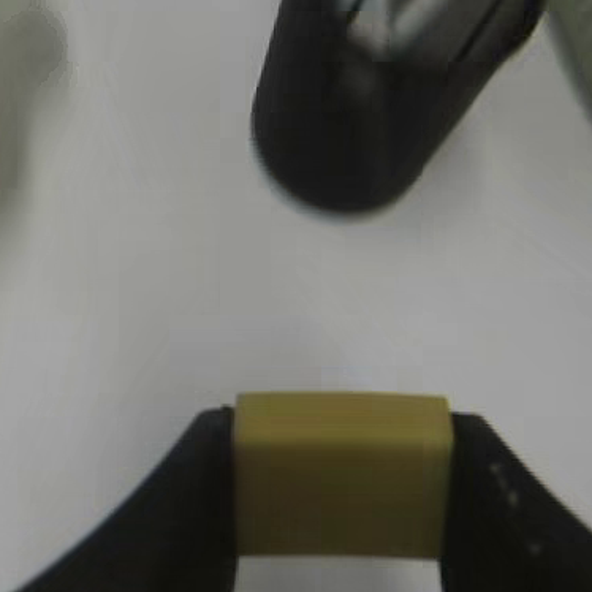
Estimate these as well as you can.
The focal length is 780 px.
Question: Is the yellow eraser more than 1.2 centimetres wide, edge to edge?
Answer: Yes

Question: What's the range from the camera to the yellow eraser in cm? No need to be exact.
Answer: 11

